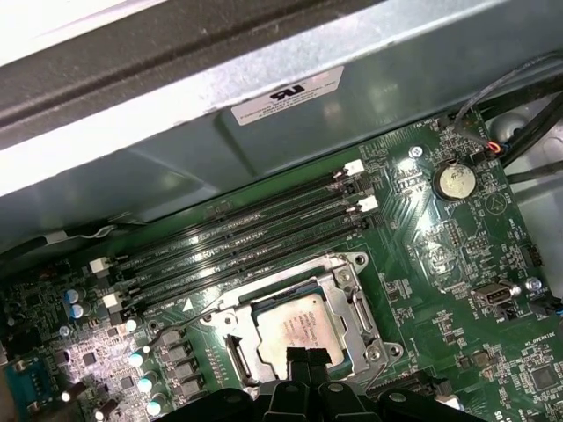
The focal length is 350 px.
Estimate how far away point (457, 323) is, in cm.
19.8
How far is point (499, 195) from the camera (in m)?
0.199
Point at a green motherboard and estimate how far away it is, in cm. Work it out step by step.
Position in the image: (411, 208)
Edges: (34, 269), (541, 269)
Span in the image = 541 − 34 = 507 px
Actual span ≈ 29.6 cm
Distance from the camera = focal length × actual span / span in the image = 350 × 29.6 / 507 = 20.4 cm
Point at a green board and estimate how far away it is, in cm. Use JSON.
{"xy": [433, 248], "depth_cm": 19.9}
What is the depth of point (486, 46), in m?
0.115
